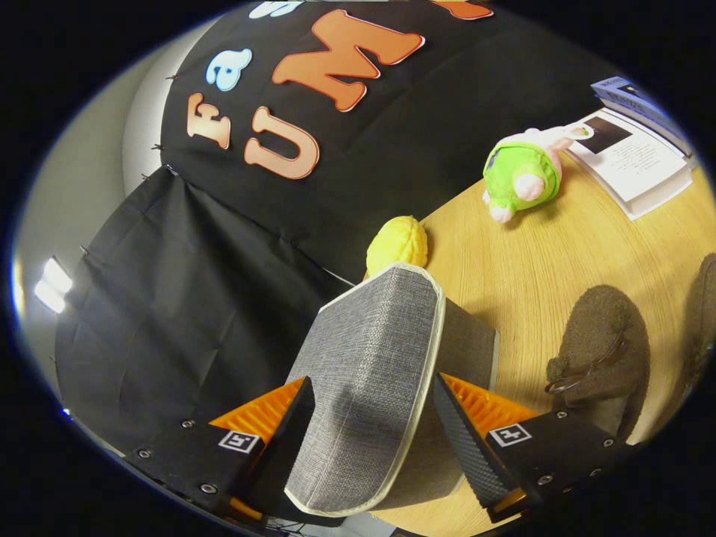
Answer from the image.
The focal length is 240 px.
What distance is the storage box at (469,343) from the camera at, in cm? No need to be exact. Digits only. 20
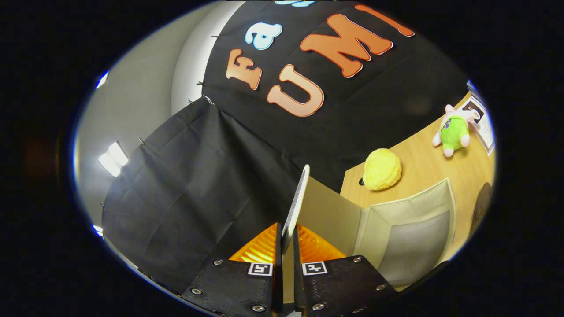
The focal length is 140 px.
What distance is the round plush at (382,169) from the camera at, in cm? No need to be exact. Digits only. 39
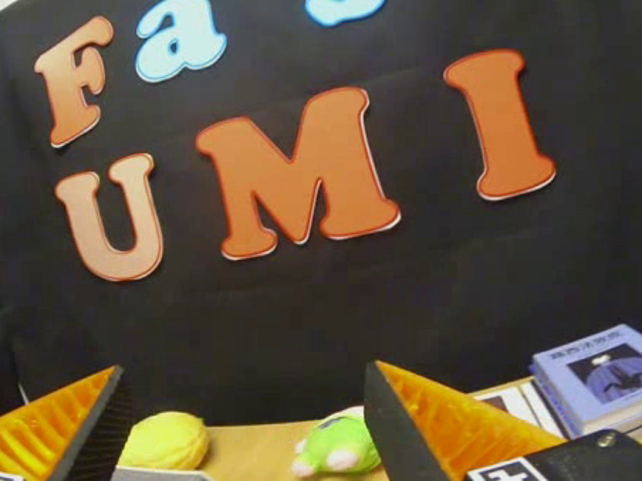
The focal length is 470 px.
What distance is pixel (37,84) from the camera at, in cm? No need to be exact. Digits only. 105
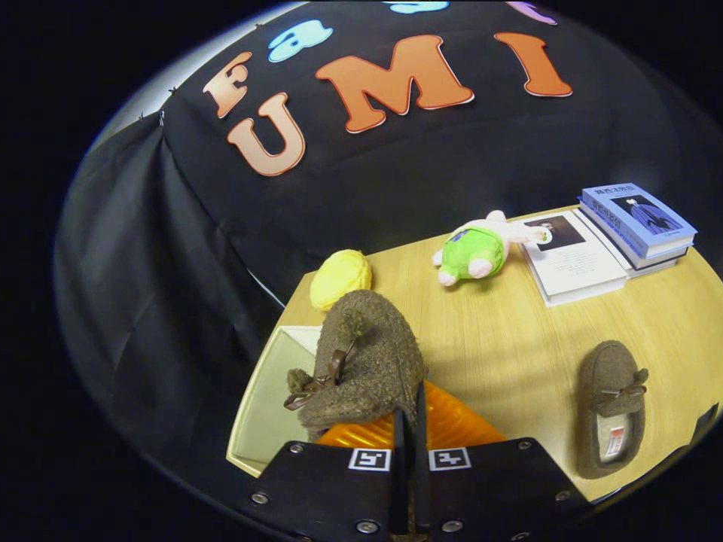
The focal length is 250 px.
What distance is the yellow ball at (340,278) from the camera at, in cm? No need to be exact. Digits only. 54
